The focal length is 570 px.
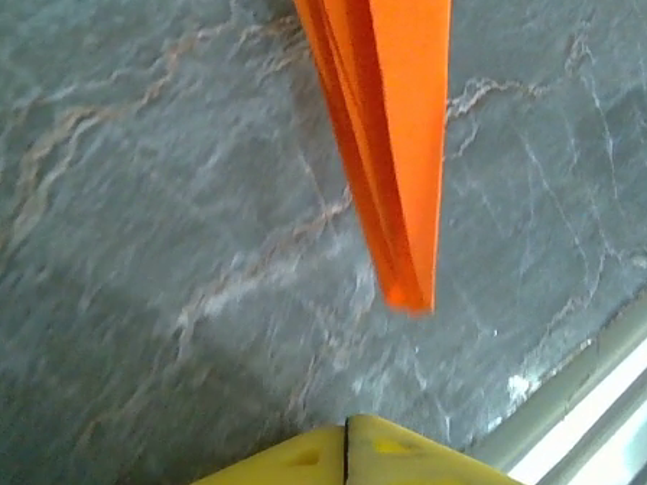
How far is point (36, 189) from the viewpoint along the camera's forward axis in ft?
0.223

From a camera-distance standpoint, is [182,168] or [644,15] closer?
[182,168]

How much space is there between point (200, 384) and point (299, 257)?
0.078 feet

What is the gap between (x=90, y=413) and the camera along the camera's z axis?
7.4cm

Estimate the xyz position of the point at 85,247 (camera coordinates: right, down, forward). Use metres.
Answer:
(-0.030, 0.001, 0.072)

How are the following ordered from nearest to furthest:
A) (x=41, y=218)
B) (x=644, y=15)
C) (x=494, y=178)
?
(x=41, y=218), (x=494, y=178), (x=644, y=15)

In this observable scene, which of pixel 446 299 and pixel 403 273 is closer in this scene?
pixel 403 273

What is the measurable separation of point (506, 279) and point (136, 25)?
0.084m

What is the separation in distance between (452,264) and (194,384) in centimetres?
5.3

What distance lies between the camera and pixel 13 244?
6.7 centimetres

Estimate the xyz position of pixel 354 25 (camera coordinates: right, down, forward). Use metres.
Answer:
(0.004, -0.028, 0.074)

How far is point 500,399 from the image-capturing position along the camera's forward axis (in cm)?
12.1

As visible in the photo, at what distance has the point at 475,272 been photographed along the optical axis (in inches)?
4.41

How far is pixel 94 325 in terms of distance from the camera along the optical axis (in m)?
0.073

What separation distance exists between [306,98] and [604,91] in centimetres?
8.2

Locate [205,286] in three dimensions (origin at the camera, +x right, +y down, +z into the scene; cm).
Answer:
(-1.7, 0.6, 8.1)

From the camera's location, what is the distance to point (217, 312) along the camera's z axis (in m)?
0.083

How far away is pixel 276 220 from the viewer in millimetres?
86

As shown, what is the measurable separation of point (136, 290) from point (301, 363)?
0.029m

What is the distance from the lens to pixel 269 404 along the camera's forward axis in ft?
0.293

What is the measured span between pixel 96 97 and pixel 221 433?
5.0 cm

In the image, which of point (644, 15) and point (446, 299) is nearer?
point (446, 299)

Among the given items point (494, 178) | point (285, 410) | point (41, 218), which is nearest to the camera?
point (41, 218)
